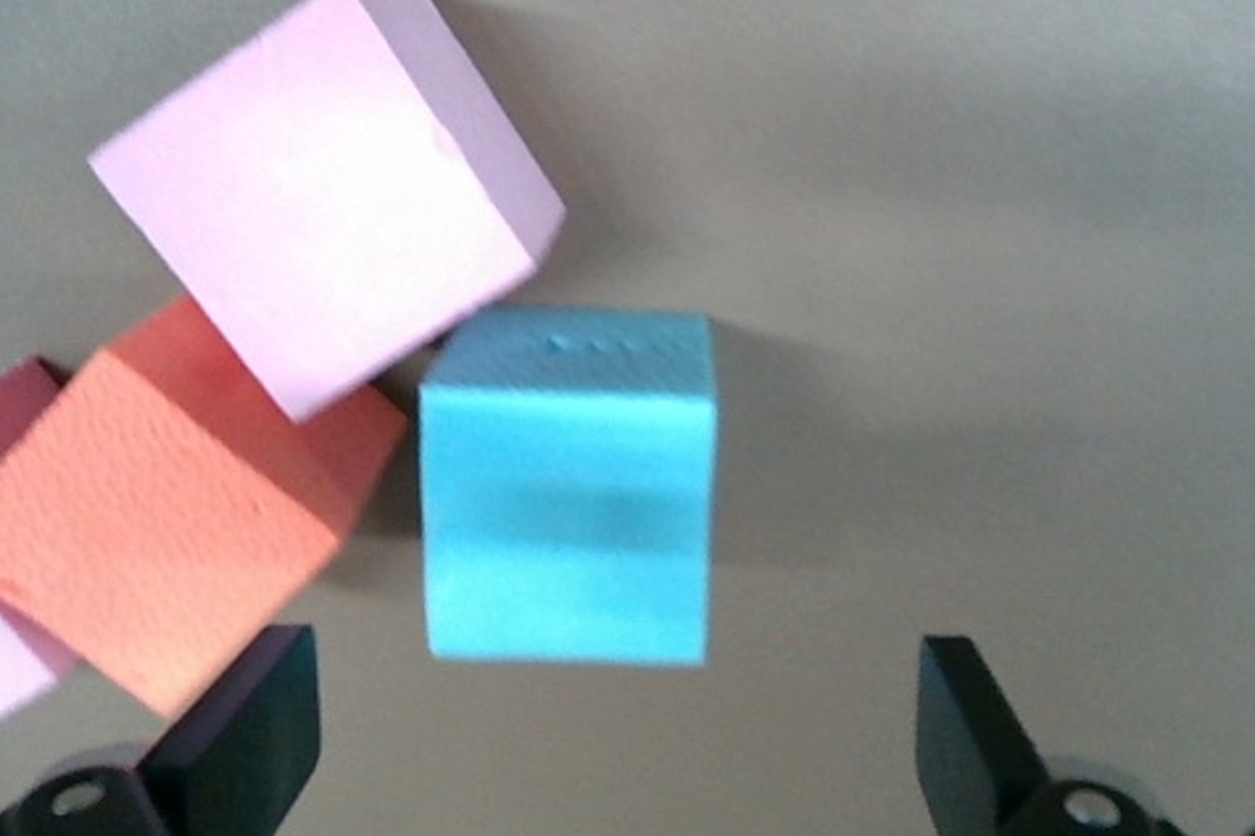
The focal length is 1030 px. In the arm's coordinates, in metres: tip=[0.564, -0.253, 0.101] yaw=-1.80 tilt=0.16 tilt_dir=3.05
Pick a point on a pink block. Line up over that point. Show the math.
Pink block: at (325, 191)
Spot straight below the gripper: (627, 544)
Error right in the image ≈ -0.054 m
Error up in the image ≈ 0.075 m
Image right, in the arm's axes = (cos(yaw), sin(yaw)) = (cos(-1.80), sin(-1.80)) = (-0.227, -0.974)
Image up, in the arm's axes = (-sin(yaw), cos(yaw)) = (0.974, -0.227)
Move = error right × image right + error up × image up = -0.054 × (-0.227, -0.974) + 0.075 × (0.974, -0.227) = (0.085, 0.036) m
Goal = tip + move = (0.564, -0.253) + (0.085, 0.036) = (0.649, -0.217) m
Distance to move = √(0.085² + 0.036²) = 0.092 m
Already lined up (within 0.02 m)? 0.092 ≥ 0.02, so no
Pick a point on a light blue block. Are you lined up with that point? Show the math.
Light blue block: at (568, 489)
Spot straight below the gripper: (627, 544)
Error right in the image ≈ -0.012 m
Error up in the image ≈ 0.013 m
Image right, in the arm's axes = (cos(yaw), sin(yaw)) = (cos(-1.80), sin(-1.80)) = (-0.227, -0.974)
Image up, in the arm's axes = (-sin(yaw), cos(yaw)) = (0.974, -0.227)
Move = error right × image right + error up × image up = -0.012 × (-0.227, -0.974) + 0.013 × (0.974, -0.227) = (0.015, 0.009) m
Goal = tip + move = (0.564, -0.253) + (0.015, 0.009) = (0.579, -0.244) m
Distance to move = √(0.015² + 0.009²) = 0.017 m
Lined up (within 0.02 m)? 0.017 < 0.02, so yes
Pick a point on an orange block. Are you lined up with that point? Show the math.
Orange block: at (159, 497)
Spot straight below the gripper: (627, 544)
Error right in the image ≈ -0.094 m
Error up in the image ≈ 0.013 m
Image right, in the arm's axes = (cos(yaw), sin(yaw)) = (cos(-1.80), sin(-1.80)) = (-0.227, -0.974)
Image up, in the arm's axes = (-sin(yaw), cos(yaw)) = (0.974, -0.227)
Move = error right × image right + error up × image up = -0.094 × (-0.227, -0.974) + 0.013 × (0.974, -0.227) = (0.034, 0.089) m
Goal = tip + move = (0.564, -0.253) + (0.034, 0.089) = (0.598, -0.164) m
Distance to move = √(0.034² + 0.089²) = 0.095 m
Lined up (within 0.02 m)? 0.095 ≥ 0.02, so no
